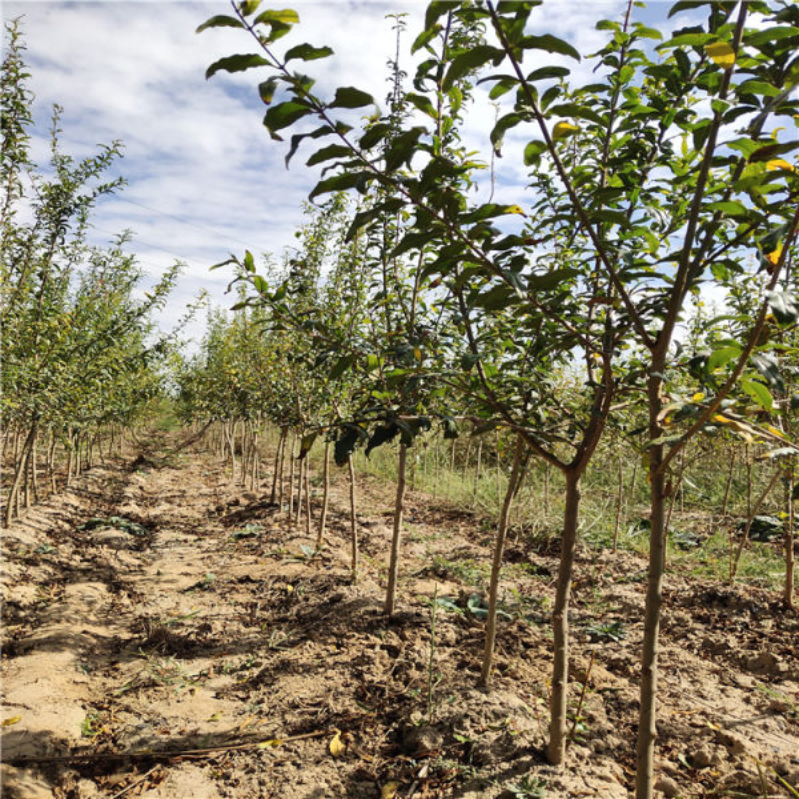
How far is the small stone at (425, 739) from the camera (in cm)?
311.1
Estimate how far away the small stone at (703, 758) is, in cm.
298.6
